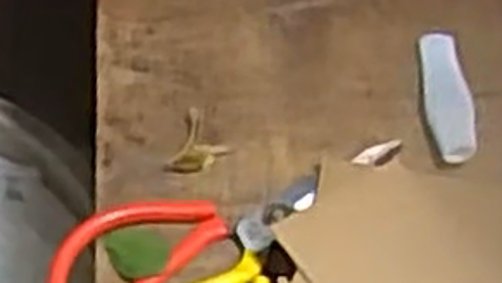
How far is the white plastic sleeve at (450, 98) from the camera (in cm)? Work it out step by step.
Endpoints: (432, 32), (459, 165)
Actual size ≈ 7.6 cm
Apparent size = sqrt((459 - 432)^2 + (165 - 32)^2) = 136 px
Focal length ≈ 1210 px
Depth = focal length * actual size / apparent size = 1210 * 7.6 / 136 = 67.6 cm
